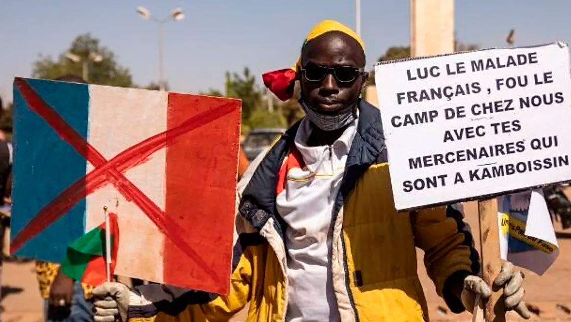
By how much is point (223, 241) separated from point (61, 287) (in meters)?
1.61

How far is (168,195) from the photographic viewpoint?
2273 millimetres

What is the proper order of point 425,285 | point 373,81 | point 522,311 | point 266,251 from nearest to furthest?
point 522,311 < point 266,251 < point 425,285 < point 373,81

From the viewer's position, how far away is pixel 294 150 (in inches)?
90.7

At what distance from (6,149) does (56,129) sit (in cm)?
274

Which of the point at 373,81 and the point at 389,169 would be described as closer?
the point at 389,169

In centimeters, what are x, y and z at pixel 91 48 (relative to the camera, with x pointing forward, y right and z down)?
(7246, -1987, -1167)

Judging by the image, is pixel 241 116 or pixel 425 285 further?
pixel 425 285

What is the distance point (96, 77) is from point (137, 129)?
6601cm

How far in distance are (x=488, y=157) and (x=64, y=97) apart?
141 centimetres

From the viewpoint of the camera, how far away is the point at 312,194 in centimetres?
216

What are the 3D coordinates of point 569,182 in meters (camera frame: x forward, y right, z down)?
(2.01, 0.86, 0.07)

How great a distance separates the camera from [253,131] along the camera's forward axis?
67.1 feet

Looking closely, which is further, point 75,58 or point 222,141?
point 75,58

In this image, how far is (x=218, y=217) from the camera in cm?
218

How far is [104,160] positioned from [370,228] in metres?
0.92

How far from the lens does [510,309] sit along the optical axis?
6.46 ft

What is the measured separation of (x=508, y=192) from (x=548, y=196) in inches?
351

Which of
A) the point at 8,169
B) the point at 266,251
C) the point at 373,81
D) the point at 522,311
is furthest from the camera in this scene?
the point at 373,81

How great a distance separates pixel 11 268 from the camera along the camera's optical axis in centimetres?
922

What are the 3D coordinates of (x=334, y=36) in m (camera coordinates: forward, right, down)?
(2.15, 0.15, -0.39)

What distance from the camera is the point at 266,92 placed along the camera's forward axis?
158 feet

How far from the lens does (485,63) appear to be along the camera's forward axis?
2.03m
